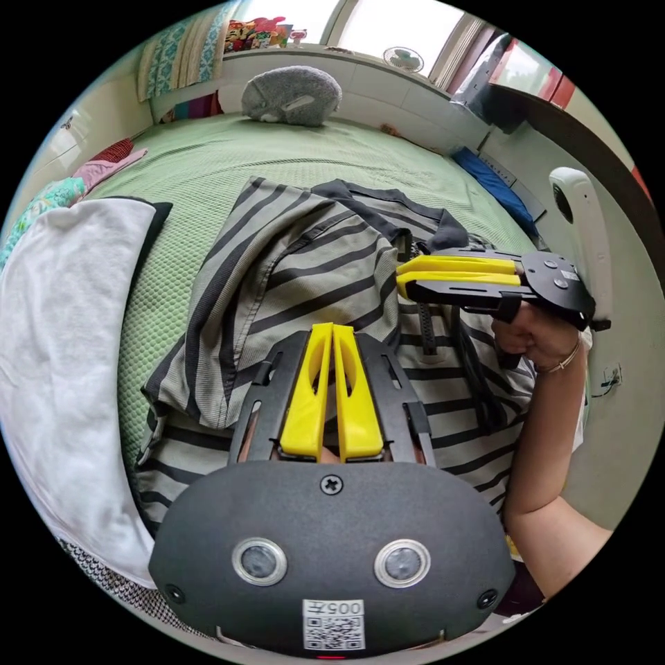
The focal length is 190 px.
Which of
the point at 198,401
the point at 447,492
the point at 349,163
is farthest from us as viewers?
the point at 349,163

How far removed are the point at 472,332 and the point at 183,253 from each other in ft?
1.248

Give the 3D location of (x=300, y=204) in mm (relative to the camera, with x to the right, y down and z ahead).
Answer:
(-48, -178, 222)

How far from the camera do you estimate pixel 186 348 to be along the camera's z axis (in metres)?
0.119

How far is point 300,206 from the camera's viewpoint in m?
0.209

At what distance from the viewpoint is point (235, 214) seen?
0.191 m

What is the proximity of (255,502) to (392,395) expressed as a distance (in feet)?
0.215

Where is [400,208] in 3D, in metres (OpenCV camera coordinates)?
(0.112, -0.223, 0.283)

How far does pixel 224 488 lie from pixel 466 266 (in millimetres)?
194

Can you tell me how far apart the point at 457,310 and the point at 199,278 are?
28.6 cm

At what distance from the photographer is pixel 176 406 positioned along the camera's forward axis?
11.8 centimetres

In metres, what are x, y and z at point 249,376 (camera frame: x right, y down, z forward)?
(-0.073, 0.033, 0.151)

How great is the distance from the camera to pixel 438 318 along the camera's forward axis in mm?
220

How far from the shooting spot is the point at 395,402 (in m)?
0.077

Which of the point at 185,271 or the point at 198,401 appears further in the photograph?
the point at 185,271

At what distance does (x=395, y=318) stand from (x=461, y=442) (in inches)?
6.31

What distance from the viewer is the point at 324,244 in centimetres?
21.4

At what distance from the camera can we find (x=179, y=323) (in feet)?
0.512

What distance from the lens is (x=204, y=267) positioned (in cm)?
14.6

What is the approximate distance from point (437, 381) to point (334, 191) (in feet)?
1.017

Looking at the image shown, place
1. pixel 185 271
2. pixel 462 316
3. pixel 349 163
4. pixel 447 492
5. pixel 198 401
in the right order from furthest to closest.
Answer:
pixel 349 163 → pixel 462 316 → pixel 185 271 → pixel 198 401 → pixel 447 492

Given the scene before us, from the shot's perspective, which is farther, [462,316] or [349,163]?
[349,163]

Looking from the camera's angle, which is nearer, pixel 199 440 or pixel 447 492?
pixel 447 492
